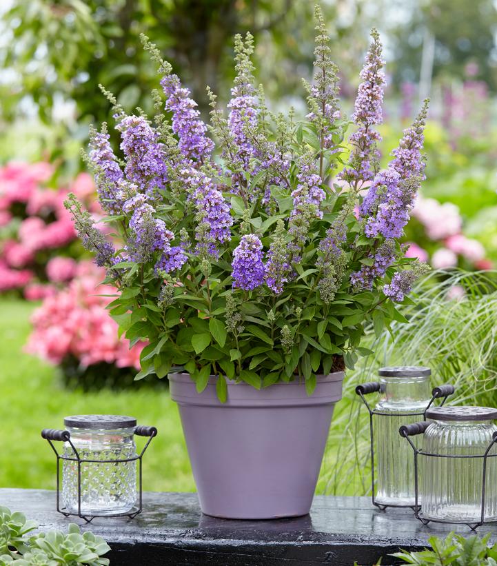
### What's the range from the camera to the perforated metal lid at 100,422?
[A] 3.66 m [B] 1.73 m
[B]

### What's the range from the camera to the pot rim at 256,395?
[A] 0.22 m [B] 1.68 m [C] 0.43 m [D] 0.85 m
[B]

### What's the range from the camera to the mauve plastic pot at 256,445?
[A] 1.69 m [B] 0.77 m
[A]

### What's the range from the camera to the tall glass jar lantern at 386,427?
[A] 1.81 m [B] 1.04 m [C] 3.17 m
[A]

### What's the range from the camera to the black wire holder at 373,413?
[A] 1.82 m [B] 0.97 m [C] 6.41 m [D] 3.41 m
[A]

